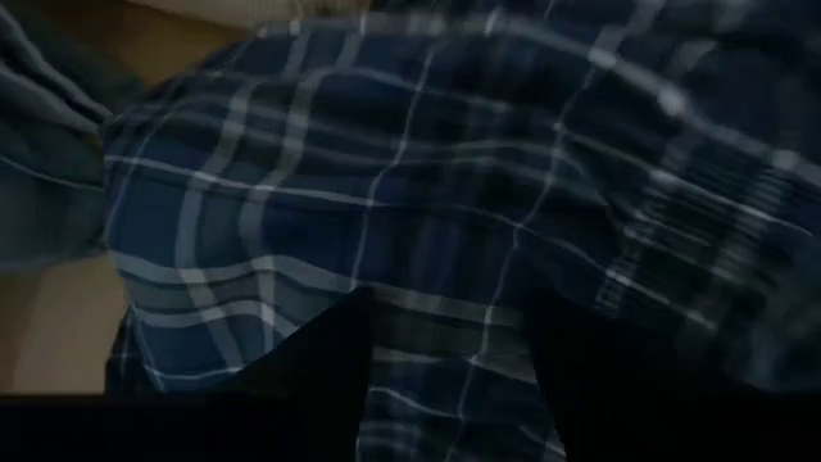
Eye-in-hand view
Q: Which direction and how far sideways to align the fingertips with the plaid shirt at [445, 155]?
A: 0.2 cm left.
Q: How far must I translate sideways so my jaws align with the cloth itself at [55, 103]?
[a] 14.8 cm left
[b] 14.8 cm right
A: [a]
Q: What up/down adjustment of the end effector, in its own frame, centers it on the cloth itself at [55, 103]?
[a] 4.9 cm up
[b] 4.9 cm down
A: [a]
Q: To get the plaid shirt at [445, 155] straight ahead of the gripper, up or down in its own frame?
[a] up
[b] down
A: [a]
